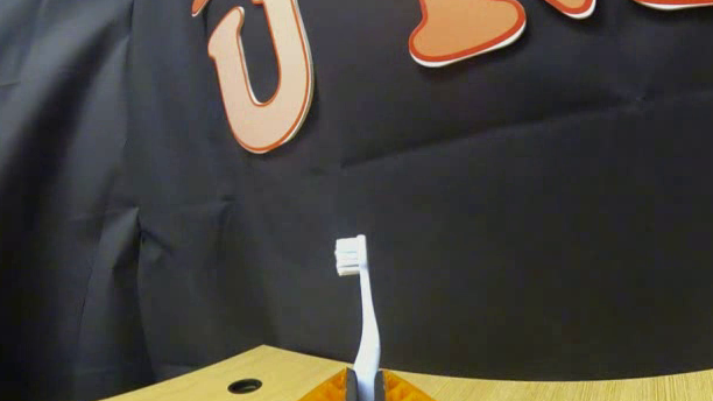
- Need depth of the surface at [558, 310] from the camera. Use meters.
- 0.292 meters
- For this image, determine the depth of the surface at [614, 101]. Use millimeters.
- 234 millimeters
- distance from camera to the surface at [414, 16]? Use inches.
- 13.1 inches
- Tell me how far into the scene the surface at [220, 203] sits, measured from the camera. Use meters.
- 0.611 meters
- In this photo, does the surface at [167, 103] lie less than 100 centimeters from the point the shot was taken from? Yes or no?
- yes
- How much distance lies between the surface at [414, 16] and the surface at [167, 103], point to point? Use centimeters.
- 55.8 centimeters
